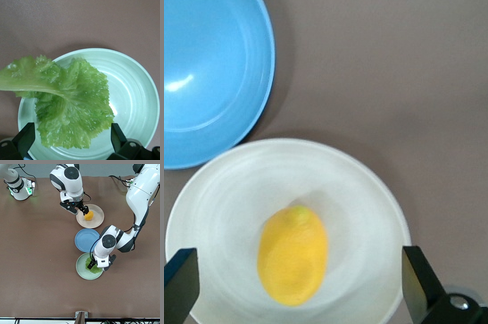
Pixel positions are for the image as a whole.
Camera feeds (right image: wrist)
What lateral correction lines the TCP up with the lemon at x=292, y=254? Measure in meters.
0.013 m left
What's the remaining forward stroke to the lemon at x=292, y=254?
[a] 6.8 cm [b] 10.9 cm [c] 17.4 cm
b
